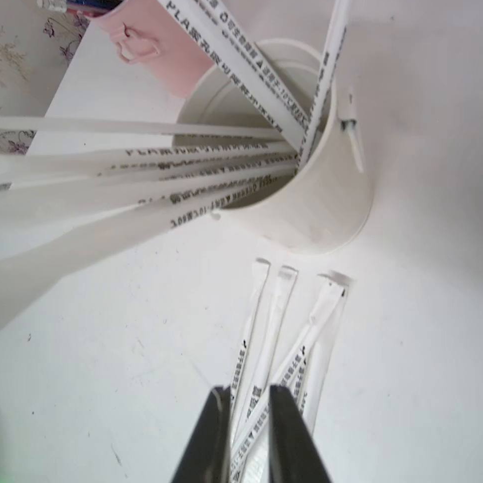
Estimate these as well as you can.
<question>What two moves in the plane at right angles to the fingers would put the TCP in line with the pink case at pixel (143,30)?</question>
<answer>9 centimeters to the left and 9 centimeters up</answer>
